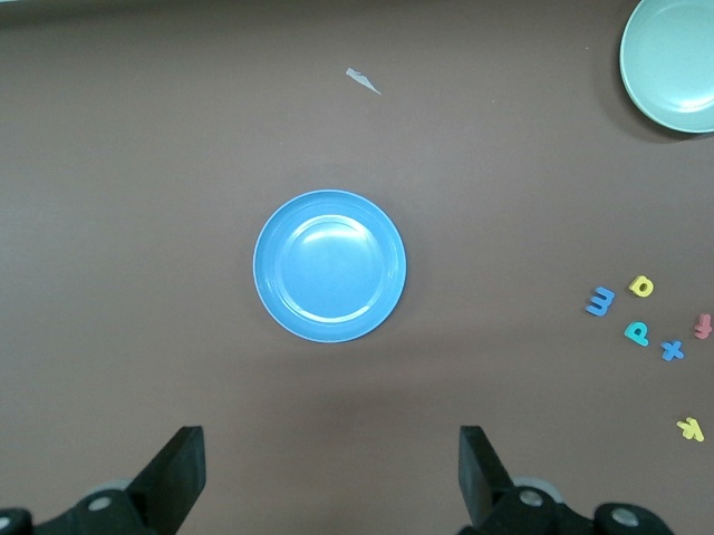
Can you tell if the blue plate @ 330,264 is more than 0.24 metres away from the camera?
yes
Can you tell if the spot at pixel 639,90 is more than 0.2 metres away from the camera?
yes
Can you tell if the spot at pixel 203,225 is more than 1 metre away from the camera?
no
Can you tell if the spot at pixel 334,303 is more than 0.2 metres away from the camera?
yes
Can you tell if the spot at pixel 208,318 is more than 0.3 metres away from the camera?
yes
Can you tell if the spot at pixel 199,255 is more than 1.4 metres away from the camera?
no
